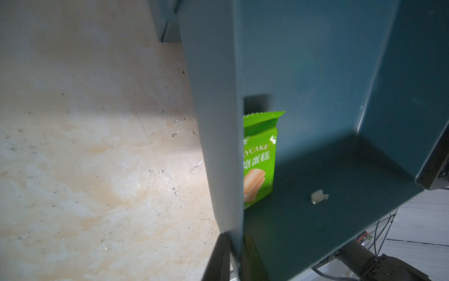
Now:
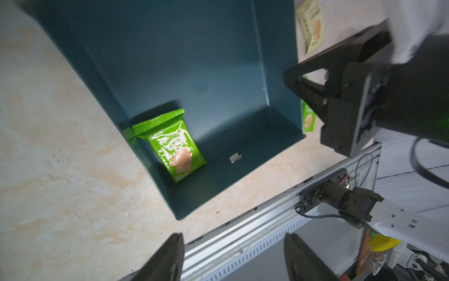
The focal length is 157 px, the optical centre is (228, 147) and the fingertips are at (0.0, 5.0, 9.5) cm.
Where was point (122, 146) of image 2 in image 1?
[126, 148]
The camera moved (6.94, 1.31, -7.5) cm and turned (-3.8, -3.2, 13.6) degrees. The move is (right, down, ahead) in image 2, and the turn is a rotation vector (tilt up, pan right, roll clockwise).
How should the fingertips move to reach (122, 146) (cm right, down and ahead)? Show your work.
In image 1: (126, 148)
Lens distortion: small
Corrected for the turn = (126, 148) rotated by (3.8, 3.2, -13.6) degrees = (140, 160)
Shift in x = 140 - 122 = 18 px
Pixels from centre = 140 - 228 = -88 px
Depth = (focal length * move right - pixels from centre * move ahead) / shift = (157 * 6.94 - (-88) * (-7.5)) / 18 = (1089.58 - 660) / 18 = 429.58 / 18 = 23.9 cm
Right of the camera ~ -16.3 cm
Down from the camera ~ 0.0 cm
From the fingertips = (right, down, depth) - fingertips = (-16.3, 0.0, 23.9) - (0.0, 5.0, 9.5) = (-16.3, -5.0, 14.4) cm
Would closing now pinch that exact spot? no
